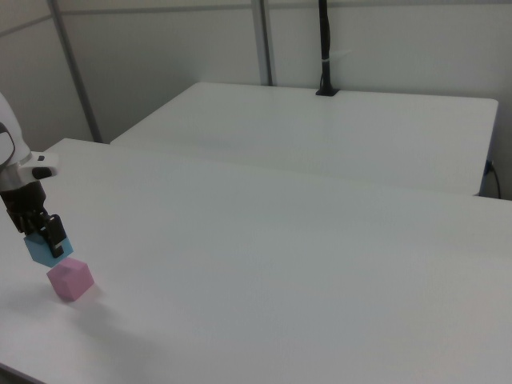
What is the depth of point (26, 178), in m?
0.90
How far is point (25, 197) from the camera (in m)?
0.92
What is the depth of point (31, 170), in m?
0.90
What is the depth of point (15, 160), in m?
0.88
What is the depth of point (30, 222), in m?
0.96
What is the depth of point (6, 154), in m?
0.82
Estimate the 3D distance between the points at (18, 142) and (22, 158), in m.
0.03
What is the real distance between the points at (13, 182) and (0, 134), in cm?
11.5
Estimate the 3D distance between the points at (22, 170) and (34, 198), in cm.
6.7
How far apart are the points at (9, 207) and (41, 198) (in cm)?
5.9
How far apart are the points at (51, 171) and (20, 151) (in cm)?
6.4
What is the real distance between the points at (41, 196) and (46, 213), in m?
0.04
